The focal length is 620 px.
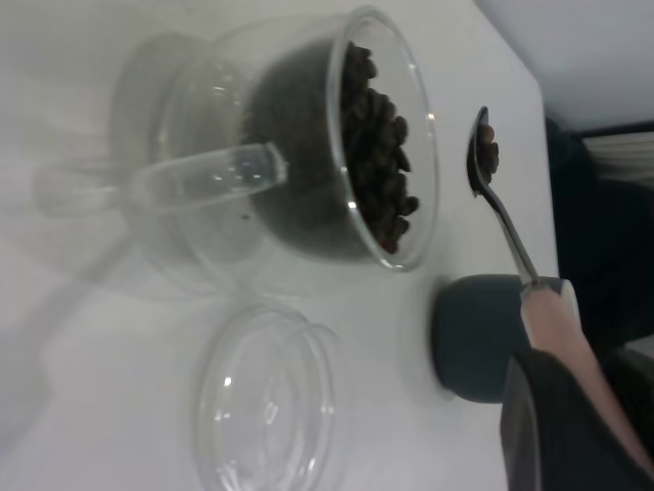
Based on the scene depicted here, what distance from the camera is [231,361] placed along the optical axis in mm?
252

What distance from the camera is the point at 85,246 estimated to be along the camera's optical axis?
197mm

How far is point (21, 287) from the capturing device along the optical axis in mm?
177

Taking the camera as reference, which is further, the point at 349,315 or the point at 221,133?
the point at 349,315

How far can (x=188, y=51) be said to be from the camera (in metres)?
0.248

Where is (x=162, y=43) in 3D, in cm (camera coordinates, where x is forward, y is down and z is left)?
(23.7, -7.9, 6.4)

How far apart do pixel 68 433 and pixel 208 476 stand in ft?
0.214

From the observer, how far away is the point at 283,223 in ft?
0.676

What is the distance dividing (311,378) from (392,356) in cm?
9.6

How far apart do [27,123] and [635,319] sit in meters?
1.088

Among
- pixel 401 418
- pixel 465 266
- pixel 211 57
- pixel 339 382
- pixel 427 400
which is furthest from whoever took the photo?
pixel 465 266

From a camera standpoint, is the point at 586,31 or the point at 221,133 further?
the point at 586,31

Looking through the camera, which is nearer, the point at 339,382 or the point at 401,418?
the point at 339,382

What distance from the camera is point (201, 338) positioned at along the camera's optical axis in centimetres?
23.9

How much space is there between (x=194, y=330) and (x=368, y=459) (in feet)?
0.516

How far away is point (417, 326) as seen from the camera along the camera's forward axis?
1.386 ft

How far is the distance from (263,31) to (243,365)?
156mm

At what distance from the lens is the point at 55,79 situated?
7.62 inches

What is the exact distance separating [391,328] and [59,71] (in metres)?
0.250

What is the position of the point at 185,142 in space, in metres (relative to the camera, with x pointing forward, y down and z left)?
(0.241, -0.042, 0.057)

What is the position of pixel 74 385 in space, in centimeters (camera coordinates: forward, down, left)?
(18.9, 4.0, 7.8)

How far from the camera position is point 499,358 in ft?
1.340

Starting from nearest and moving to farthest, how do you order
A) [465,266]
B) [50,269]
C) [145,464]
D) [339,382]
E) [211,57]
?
[50,269] < [145,464] < [211,57] < [339,382] < [465,266]
